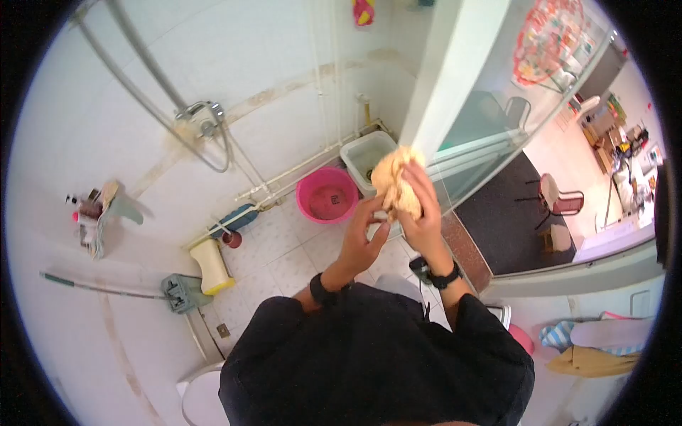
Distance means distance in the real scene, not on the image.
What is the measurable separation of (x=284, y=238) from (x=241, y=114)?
3.215 ft

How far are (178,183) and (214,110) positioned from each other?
453 millimetres

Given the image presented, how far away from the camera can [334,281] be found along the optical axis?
0.356m

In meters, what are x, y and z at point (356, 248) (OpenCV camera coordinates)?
(0.030, 0.052, 0.338)

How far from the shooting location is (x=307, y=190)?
166.0cm

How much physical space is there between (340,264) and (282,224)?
1.335 meters

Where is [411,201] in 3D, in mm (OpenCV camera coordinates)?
(105, -20, 301)

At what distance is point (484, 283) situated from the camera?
1.432 metres

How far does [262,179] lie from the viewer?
1.251 meters

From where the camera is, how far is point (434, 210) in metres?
0.301

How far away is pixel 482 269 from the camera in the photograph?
1.428 meters

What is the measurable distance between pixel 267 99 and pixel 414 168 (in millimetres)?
776

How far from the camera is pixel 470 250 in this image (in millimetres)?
1452

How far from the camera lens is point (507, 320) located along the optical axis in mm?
871

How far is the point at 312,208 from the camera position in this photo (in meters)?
1.627

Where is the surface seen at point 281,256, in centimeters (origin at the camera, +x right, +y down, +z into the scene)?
(-40.9, 30.2, 153.8)
